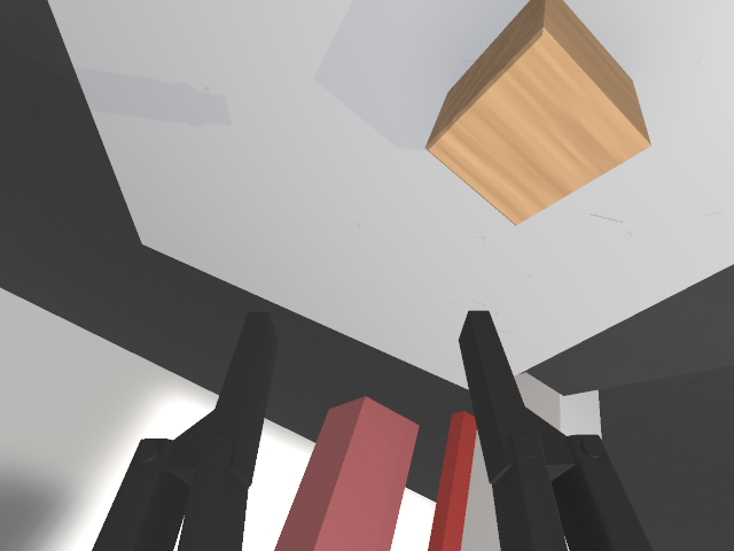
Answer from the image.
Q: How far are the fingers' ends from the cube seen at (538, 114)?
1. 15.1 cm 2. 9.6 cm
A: 2. 9.6 cm
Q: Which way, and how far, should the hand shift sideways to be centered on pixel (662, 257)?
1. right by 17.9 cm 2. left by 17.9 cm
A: 1. right by 17.9 cm
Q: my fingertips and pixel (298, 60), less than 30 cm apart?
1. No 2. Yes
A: 2. Yes
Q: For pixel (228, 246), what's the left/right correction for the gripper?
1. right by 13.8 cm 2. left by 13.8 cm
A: 2. left by 13.8 cm
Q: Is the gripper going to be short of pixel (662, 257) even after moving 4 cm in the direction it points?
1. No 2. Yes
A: 2. Yes
